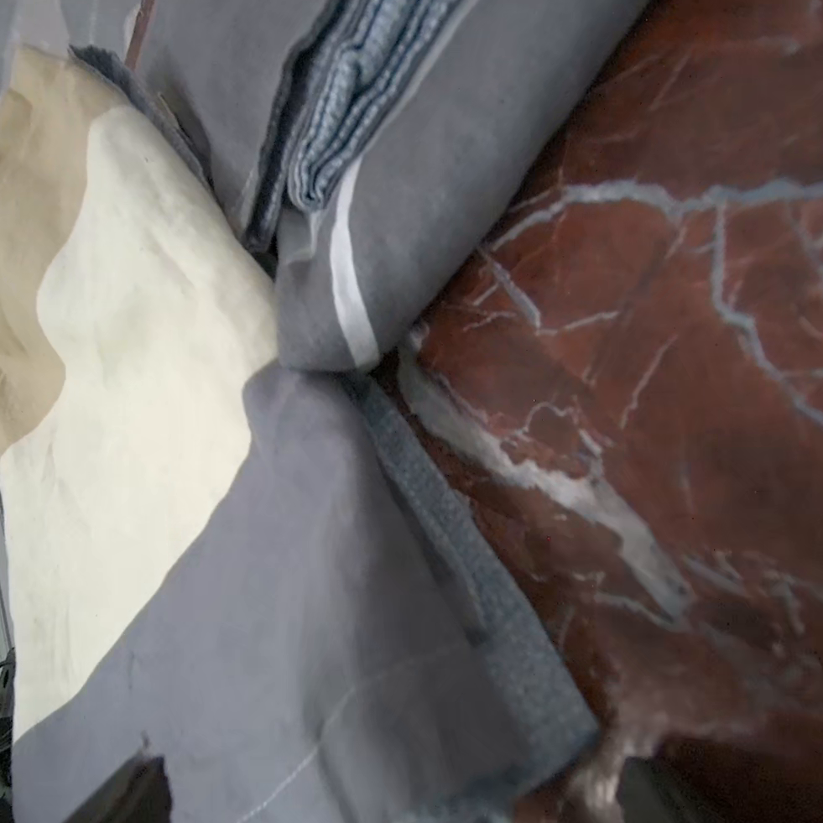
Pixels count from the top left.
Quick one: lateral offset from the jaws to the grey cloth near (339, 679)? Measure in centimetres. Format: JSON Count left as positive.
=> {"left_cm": 1.1}
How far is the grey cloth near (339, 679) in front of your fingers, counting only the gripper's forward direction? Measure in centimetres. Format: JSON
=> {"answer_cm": 1.8}
